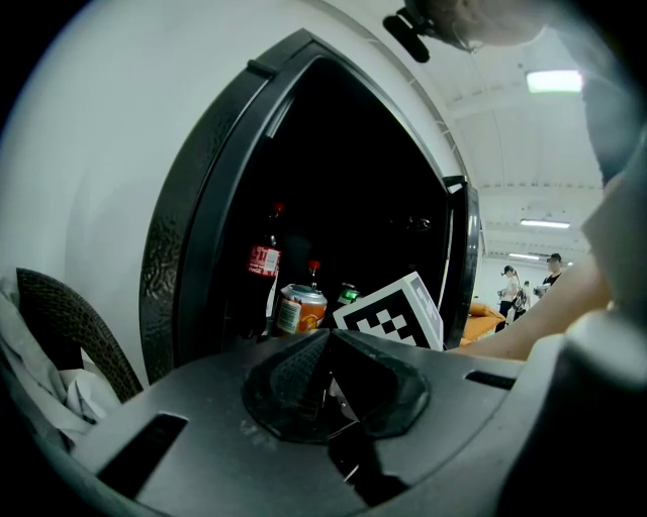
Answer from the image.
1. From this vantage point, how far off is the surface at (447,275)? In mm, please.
253 millimetres
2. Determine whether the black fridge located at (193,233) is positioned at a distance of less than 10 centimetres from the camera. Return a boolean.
true
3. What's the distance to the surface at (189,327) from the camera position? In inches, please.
2.2 inches
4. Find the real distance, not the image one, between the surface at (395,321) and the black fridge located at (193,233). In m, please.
0.132 metres
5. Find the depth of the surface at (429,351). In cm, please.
6.4 centimetres
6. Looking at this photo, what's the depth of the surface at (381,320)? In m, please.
0.105 metres
